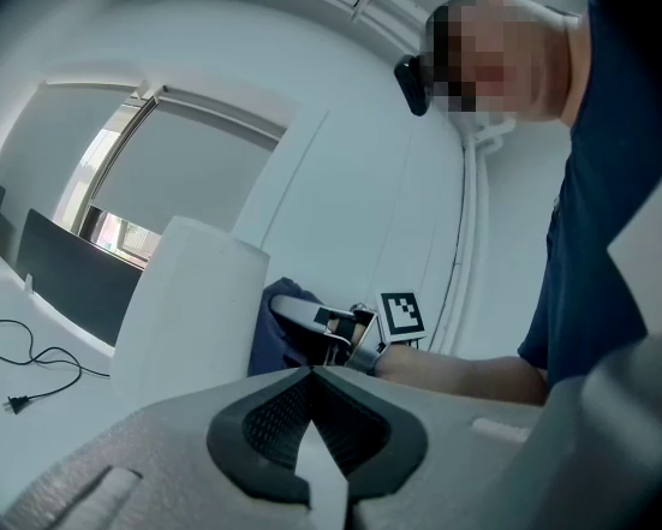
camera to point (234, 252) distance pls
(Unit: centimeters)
13.8
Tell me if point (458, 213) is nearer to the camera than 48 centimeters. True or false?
False
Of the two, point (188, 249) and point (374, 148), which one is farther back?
point (374, 148)
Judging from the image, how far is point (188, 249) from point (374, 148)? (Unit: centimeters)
88.6
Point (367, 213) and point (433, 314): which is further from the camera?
point (433, 314)
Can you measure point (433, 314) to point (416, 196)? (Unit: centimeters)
59.8
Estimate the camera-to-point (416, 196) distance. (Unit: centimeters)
85.1
